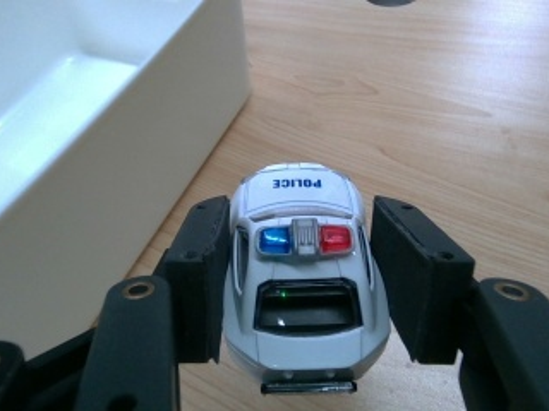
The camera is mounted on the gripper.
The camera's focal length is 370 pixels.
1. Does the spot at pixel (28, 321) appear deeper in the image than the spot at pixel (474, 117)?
no
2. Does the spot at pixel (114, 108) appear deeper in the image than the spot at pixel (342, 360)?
yes
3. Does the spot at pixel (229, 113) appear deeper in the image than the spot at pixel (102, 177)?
yes
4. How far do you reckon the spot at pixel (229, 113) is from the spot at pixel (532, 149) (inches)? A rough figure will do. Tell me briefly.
Just about 7 inches.
